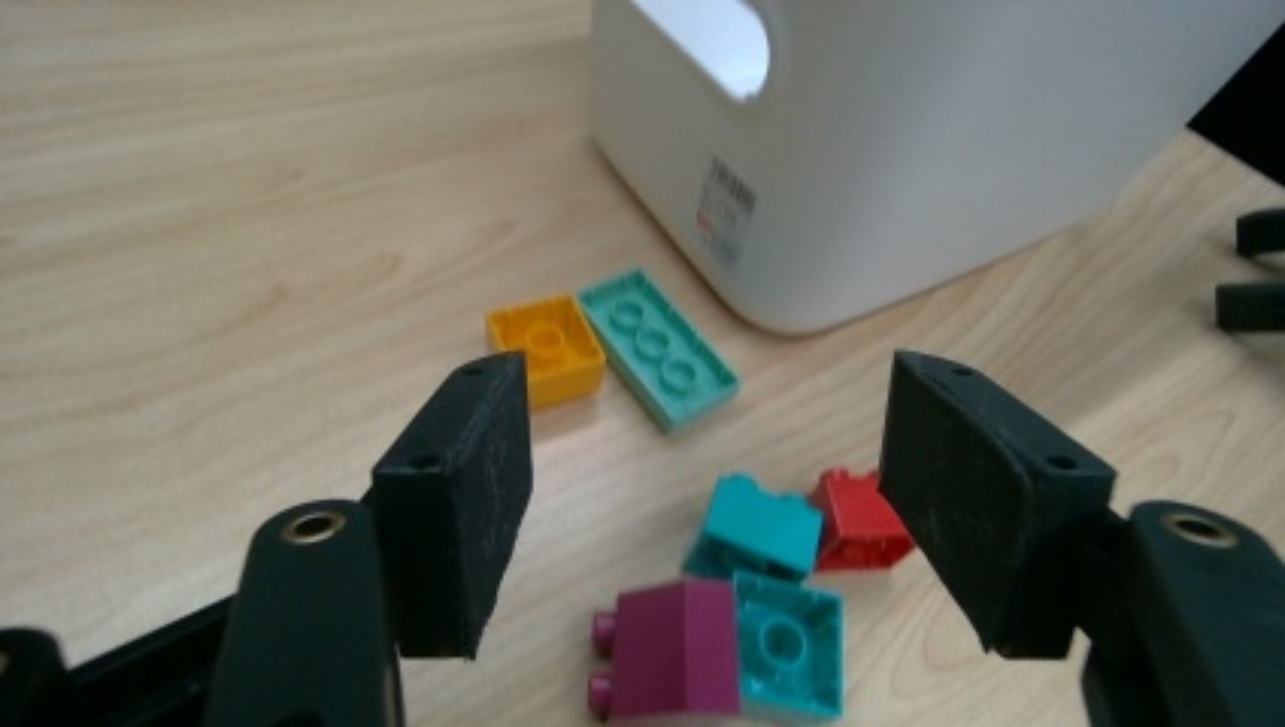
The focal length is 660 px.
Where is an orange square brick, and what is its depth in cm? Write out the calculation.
Location: (547, 349)
Edge pixels: (525, 305), (571, 397)
Span in pixels = sqrt((571 - 525)^2 + (397 - 305)^2) = 103 px
Physical span ≈ 3.6 cm
Depth = focal length * physical span / span in pixels = 660 * 3.6 / 103 = 23.1 cm
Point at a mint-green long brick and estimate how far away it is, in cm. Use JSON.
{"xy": [659, 349], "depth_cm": 24.5}
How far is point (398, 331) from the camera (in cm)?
23.9
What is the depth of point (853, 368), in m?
0.265
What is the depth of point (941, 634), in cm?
20.6
